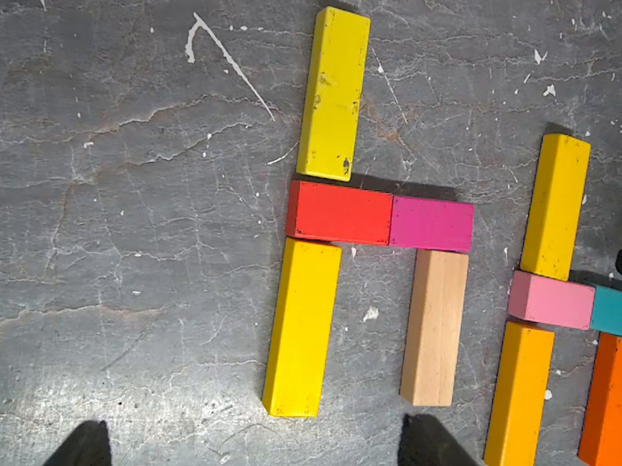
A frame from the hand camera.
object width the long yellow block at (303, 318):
3.3 centimeters
